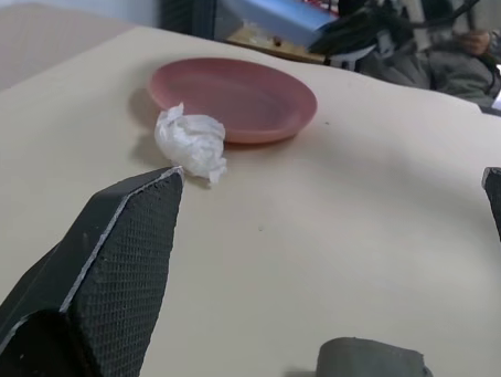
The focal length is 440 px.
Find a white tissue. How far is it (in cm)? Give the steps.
Position in the image: (191, 140)
Edges: (156, 125), (222, 155)
Apparent span = √((222 − 156)² + (155 − 125)²) = 72 px
Real span ≈ 6.3 cm
Depth = focal length × real span / apparent span = 440 × 6.3 / 72 = 38.5 cm
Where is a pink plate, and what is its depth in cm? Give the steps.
Position in the image: (263, 105)
Edges: (150, 84), (313, 117)
Apparent span = √((313 − 150)² + (117 − 84)²) = 166 px
Real span ≈ 18.0 cm
Depth = focal length × real span / apparent span = 440 × 18.0 / 166 = 47.7 cm
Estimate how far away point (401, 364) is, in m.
0.213
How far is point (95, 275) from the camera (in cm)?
6.2
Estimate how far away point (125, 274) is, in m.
0.071
